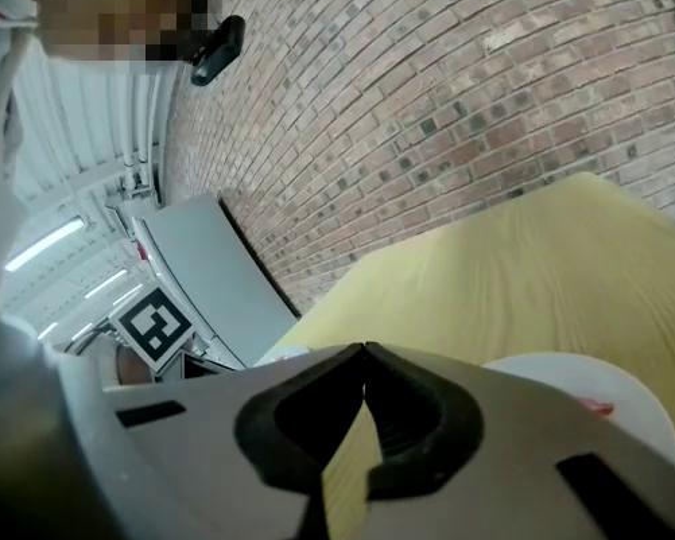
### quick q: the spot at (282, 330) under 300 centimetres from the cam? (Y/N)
Y

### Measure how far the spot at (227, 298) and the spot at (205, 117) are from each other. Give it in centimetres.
119 centimetres

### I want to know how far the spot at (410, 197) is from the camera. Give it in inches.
24 inches

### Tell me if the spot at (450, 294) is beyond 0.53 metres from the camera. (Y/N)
N

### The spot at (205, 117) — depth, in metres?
1.01 metres

